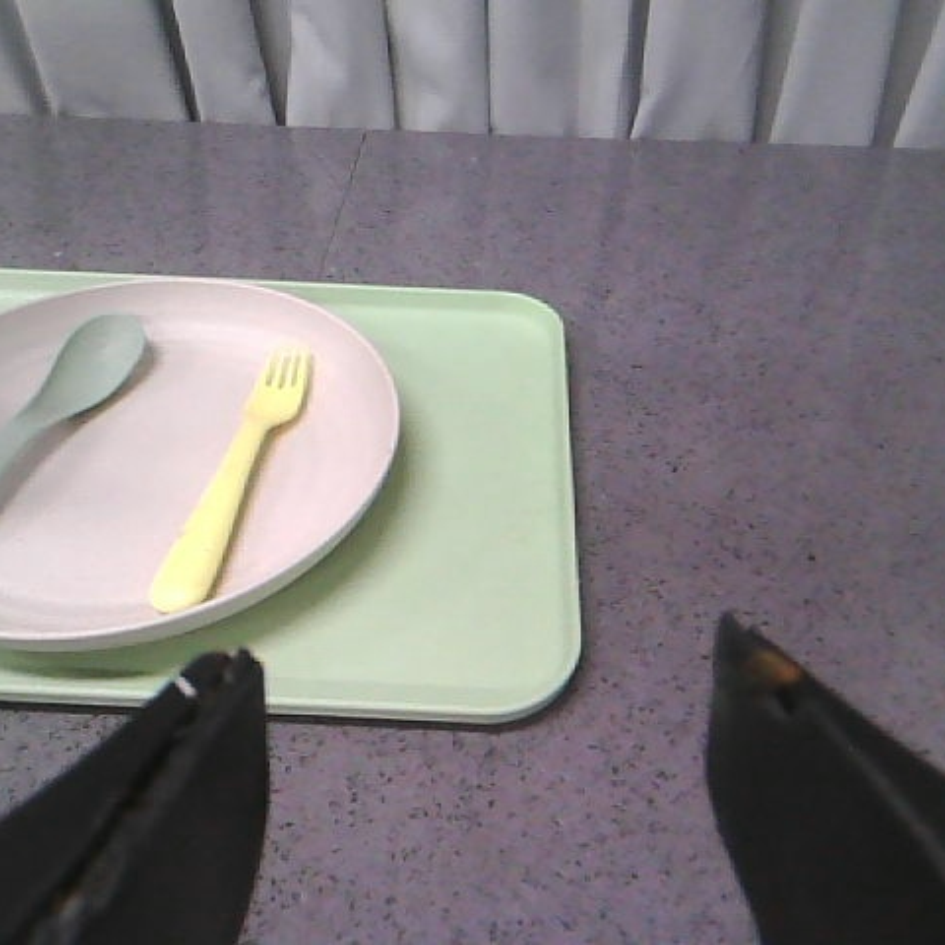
1. How close are the fingertips to the grey-green spoon near [103, 349], distance-wise?
A. 1140 mm B. 409 mm C. 683 mm
B
2. What is the remaining forward travel for the fingers to reach the cream-white plate near [56, 575]?
A. 50 mm B. 237 mm C. 109 mm
B
3. Horizontal alignment with the light-green tray near [440, 615] requires moving which way, left or right?
A. right B. left
B
4. teleop check: sideways distance from claw to the cream-white plate near [56, 575]?
A. 162 mm to the left B. 162 mm to the right
A
5. How far should the end effector advance along its axis to be level with the light-green tray near [440, 615]?
A. 118 mm B. 222 mm C. 415 mm D. 63 mm
B
